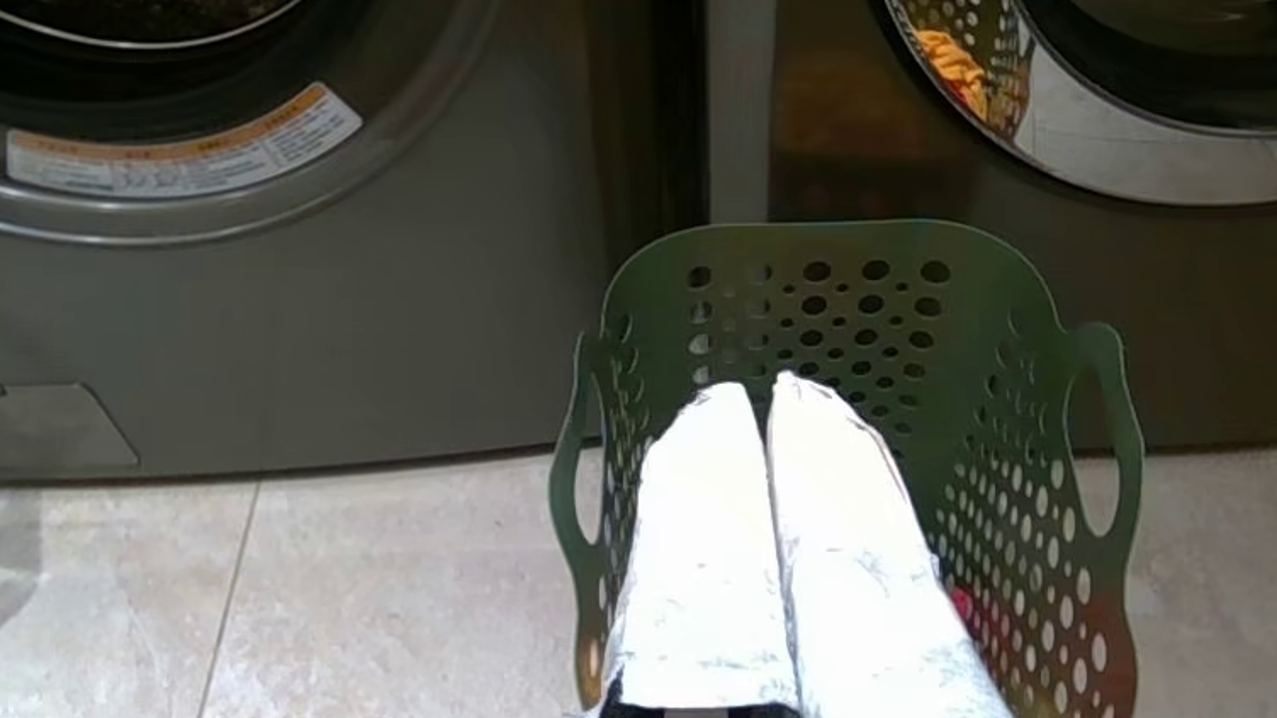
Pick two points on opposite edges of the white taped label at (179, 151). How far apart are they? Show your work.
True span ~ 25.0 cm
Endpoints: (13, 177), (361, 123)
Apparent span = sqrt((361 - 13)**2 + (177 - 123)**2) = 352 px
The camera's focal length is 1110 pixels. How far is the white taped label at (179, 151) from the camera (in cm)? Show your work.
Depth = focal length * true span / apparent span = 1110 * 25.0 / 352 = 78.8 cm
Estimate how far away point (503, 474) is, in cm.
101.4
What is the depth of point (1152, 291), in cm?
82.6
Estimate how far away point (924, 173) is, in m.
0.758
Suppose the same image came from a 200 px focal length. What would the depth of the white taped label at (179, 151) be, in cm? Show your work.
Depth = focal length * true span / apparent span = 200 * 25.0 / 352 = 14.2 cm
